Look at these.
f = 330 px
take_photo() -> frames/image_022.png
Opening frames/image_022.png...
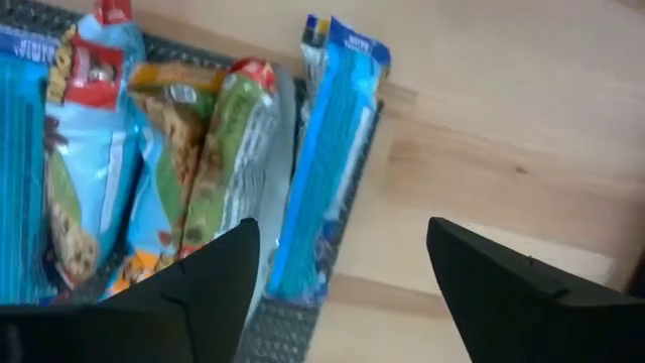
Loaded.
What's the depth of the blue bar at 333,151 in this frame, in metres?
0.138
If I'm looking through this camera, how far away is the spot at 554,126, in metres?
0.161
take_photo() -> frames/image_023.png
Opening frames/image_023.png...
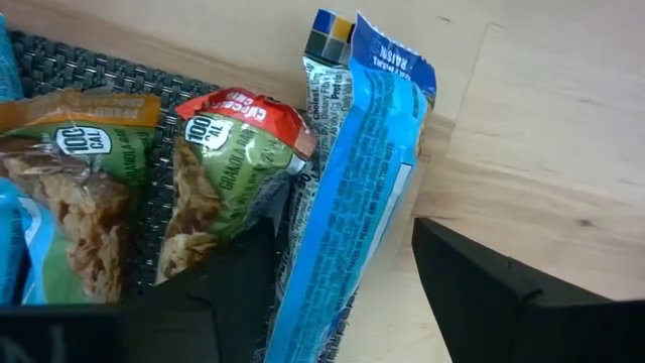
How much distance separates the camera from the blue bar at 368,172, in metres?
0.075
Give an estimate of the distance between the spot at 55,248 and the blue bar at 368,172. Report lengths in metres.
0.079
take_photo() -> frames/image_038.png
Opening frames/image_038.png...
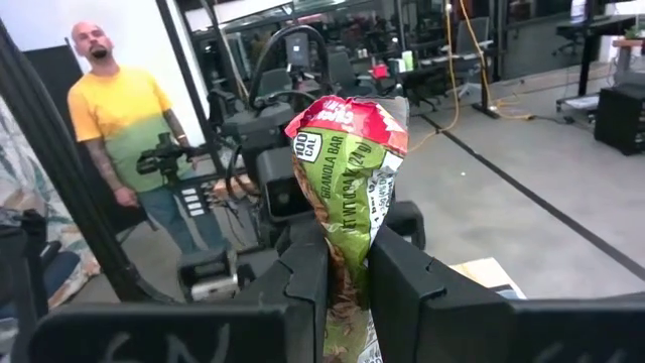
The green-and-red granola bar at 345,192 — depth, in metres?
0.077
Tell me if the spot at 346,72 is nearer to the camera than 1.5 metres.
No.
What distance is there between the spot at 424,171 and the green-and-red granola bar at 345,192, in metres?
3.356
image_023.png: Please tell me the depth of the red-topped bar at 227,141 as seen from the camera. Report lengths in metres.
0.075
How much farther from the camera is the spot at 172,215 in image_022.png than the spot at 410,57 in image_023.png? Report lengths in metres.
0.057
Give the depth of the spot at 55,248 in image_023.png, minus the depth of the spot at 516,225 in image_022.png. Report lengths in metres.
-0.090
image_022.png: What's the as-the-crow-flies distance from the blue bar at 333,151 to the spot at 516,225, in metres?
0.109
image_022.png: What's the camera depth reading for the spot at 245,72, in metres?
0.132
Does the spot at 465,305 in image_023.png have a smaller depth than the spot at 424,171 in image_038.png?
Yes.
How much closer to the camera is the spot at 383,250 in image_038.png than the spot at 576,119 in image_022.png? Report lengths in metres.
0.078
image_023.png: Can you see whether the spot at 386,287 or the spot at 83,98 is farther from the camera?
spot at 386,287
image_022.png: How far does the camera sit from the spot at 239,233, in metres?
0.091
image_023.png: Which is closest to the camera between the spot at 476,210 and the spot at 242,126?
spot at 242,126
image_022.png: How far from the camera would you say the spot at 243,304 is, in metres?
0.086
